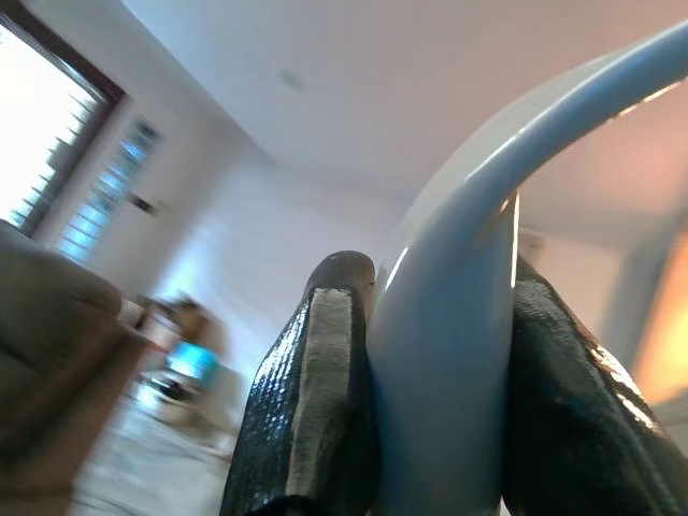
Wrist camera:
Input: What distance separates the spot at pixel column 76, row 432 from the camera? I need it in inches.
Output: about 32.7 inches
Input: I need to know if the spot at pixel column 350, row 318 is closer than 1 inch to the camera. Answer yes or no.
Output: no
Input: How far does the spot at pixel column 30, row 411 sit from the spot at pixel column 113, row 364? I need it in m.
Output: about 0.147 metres
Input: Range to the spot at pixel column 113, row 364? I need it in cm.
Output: about 87.0 centimetres
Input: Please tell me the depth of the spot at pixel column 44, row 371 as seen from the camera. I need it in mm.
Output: about 787 millimetres
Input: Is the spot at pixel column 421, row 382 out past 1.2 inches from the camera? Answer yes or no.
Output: yes
